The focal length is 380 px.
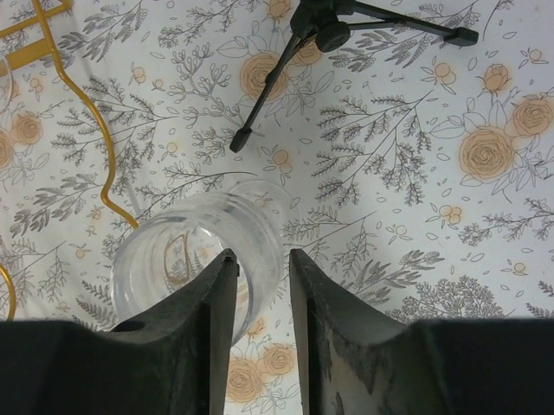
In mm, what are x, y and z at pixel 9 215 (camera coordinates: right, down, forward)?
(-255, 8, 346)

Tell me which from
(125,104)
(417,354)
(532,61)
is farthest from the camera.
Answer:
(125,104)

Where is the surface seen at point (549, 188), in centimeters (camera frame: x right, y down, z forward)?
(20.5, -1.4, 28.7)

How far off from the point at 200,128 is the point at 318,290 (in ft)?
0.808

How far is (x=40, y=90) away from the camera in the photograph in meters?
0.328

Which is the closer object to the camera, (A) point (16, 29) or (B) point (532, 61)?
(B) point (532, 61)

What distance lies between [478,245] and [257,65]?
0.744 feet

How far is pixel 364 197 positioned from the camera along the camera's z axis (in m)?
0.304

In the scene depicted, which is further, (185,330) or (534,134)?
(534,134)

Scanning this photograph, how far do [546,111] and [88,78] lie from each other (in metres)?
0.368

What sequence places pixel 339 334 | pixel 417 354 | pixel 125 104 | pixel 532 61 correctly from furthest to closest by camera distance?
1. pixel 125 104
2. pixel 532 61
3. pixel 339 334
4. pixel 417 354

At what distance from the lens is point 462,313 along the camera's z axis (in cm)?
30.5

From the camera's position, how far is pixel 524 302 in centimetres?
29.8

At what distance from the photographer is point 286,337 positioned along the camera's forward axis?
32.6 cm

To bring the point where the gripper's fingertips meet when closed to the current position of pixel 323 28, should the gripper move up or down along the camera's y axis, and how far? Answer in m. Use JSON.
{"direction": "up", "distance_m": 0.131}

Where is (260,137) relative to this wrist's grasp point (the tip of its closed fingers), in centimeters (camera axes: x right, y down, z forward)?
(-0.8, -7.8, 16.0)

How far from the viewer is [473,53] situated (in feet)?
0.927

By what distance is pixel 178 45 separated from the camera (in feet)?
1.012

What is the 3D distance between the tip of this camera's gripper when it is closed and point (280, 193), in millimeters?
166

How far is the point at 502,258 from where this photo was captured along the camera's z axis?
296 mm

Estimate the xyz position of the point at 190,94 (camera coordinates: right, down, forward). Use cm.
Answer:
(-7.3, -9.5, 31.2)

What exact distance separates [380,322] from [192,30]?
29.9 centimetres

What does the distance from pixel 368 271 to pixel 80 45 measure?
1.026 ft

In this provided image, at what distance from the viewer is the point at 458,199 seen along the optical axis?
0.970ft

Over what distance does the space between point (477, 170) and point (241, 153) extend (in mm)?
186

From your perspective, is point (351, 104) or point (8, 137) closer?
point (351, 104)

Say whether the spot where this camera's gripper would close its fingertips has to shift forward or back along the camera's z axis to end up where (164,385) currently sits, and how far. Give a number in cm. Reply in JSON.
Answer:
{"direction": "back", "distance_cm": 9.5}
